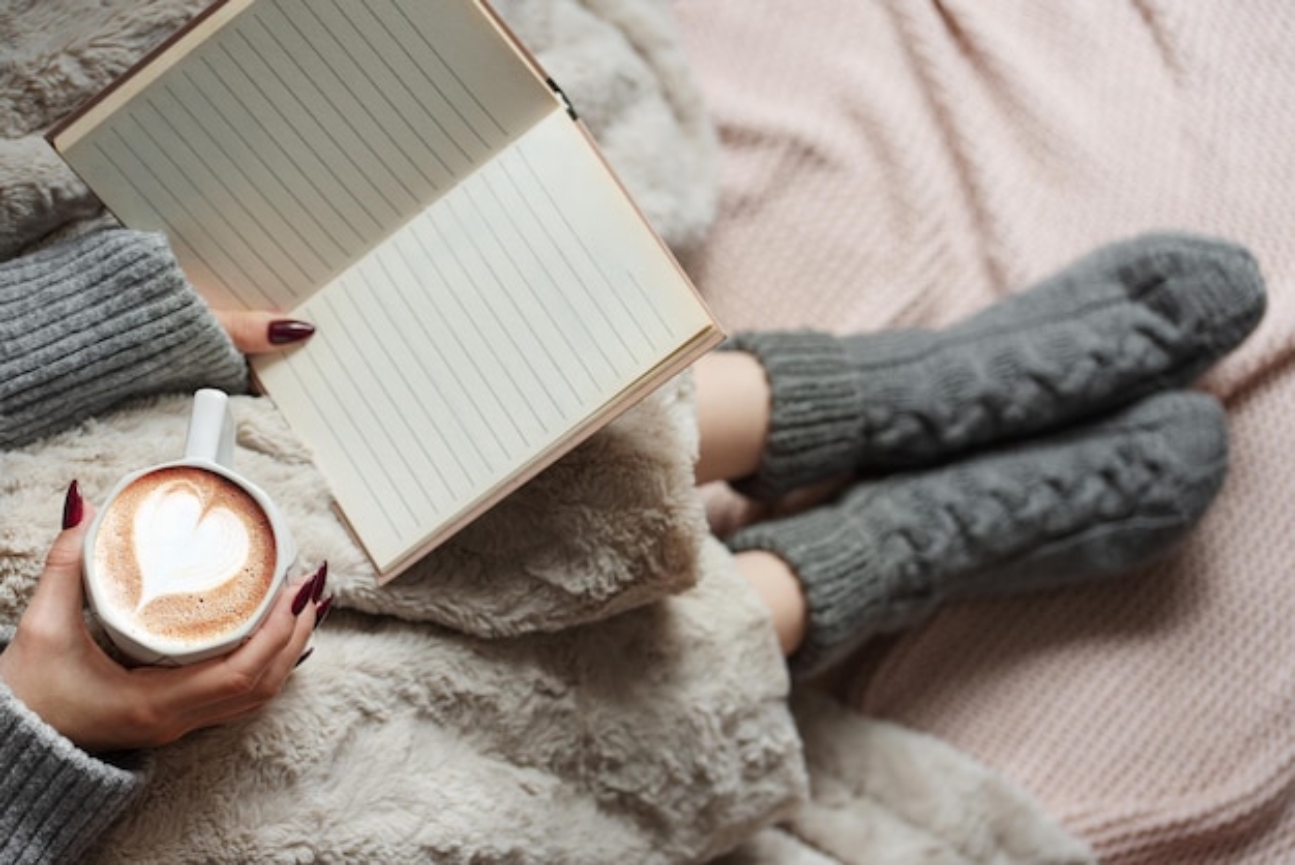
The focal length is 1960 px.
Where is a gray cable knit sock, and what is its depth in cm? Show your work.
Location: (1004, 363)
Edge pixels: (739, 483), (1260, 284)
Span in the image = √((1260 − 739)² + (483 − 284)²) = 558 px
True span ≈ 33.3 cm
Distance = focal length × true span / span in the image = 1960 × 33.3 / 558 = 117.0 cm
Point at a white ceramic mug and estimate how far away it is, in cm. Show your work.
Location: (187, 549)
Edge pixels: (152, 663), (228, 398)
Span in the image = √((228 − 152)² + (663 − 398)²) = 276 px
True span ≈ 11.7 cm
Distance = focal length × true span / span in the image = 1960 × 11.7 / 276 = 83.1 cm
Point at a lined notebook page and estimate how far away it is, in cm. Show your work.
Location: (480, 340)
Edge pixels: (327, 476), (629, 207)
Span in the image = √((629 − 327)² + (476 − 207)²) = 404 px
True span ≈ 19.0 cm
Distance = focal length × true span / span in the image = 1960 × 19.0 / 404 = 92.2 cm
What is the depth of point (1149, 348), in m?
1.18
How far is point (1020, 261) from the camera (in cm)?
121.8
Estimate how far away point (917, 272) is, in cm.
121.6
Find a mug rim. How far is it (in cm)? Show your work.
Location: (164, 644)
Edge pixels: (112, 640), (269, 499)
Span in the image = √((269 − 112)² + (640 − 499)²) = 211 px
True span ≈ 8.9 cm
Distance = focal length × true span / span in the image = 1960 × 8.9 / 211 = 82.7 cm
